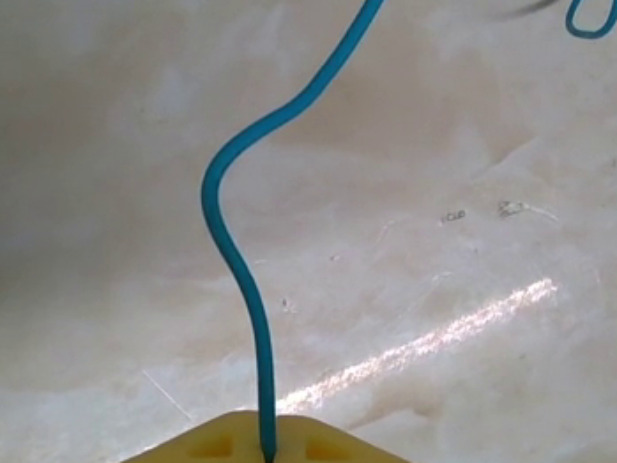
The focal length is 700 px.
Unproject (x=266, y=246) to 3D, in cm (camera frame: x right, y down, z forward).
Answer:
(-1.1, 0.4, 17.4)

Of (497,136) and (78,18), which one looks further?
(497,136)

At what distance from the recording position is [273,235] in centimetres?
17.5

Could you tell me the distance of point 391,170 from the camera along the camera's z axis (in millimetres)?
181

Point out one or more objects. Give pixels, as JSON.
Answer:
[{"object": "blue cable", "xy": [306, 99]}]

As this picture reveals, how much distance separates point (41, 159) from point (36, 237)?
18 mm

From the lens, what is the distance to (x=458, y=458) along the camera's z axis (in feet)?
0.64

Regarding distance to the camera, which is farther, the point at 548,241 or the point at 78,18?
the point at 548,241

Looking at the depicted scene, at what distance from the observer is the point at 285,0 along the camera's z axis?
169mm

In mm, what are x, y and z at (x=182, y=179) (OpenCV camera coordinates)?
(-31, -13, 167)

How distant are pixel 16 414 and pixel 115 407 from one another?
0.076 ft

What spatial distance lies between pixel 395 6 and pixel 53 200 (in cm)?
9.8

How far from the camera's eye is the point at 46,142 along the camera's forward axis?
158 millimetres

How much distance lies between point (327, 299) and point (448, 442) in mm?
53

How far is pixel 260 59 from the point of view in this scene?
0.555ft

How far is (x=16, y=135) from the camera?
0.16 metres

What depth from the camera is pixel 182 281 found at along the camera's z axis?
17.0 cm
